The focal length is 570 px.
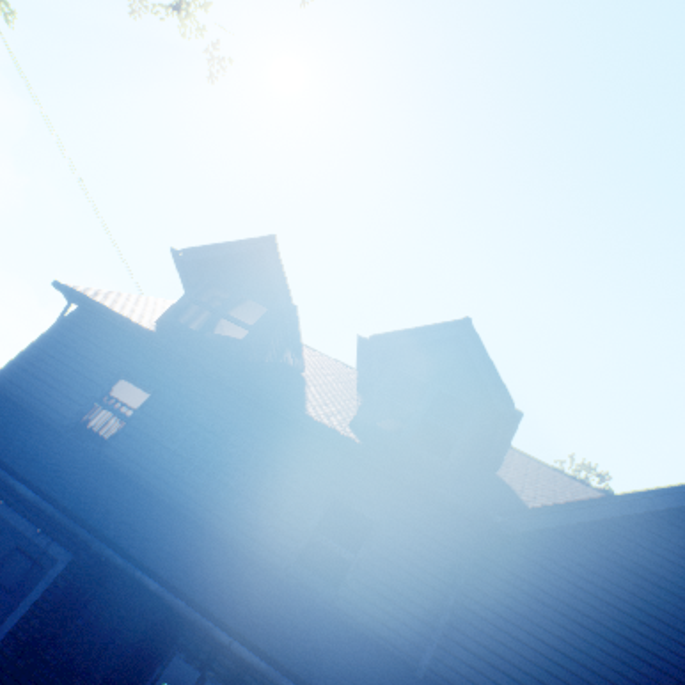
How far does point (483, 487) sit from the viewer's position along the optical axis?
10822 millimetres

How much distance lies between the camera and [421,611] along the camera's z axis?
889cm

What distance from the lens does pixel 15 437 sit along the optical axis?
10000mm

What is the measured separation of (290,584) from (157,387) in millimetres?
4637

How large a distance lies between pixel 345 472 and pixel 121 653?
14.0 feet

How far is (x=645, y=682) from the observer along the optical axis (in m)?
8.25

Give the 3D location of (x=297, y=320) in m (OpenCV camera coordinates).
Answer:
(-0.97, -0.50, 12.33)

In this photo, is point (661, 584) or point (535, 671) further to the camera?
point (661, 584)

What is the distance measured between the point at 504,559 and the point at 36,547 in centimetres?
764

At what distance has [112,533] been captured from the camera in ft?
28.1

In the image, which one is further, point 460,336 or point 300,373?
point 300,373

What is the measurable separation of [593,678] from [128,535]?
7.02m

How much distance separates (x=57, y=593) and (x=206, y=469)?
2.83 meters

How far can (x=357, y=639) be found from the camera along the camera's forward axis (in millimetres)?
8507

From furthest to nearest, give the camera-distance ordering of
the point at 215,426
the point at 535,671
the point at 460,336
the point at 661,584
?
the point at 460,336 → the point at 215,426 → the point at 661,584 → the point at 535,671

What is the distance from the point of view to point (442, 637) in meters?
8.66

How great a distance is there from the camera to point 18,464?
927cm

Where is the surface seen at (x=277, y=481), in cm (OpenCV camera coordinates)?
(-113, 243, 1019)

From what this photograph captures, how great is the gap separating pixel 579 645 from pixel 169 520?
6552 mm

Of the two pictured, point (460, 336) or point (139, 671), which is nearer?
point (139, 671)

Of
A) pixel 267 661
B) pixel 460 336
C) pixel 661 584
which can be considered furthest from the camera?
pixel 460 336

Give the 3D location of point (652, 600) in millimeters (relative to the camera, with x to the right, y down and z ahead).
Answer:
(4780, 3964, 8872)

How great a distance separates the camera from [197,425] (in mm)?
10899
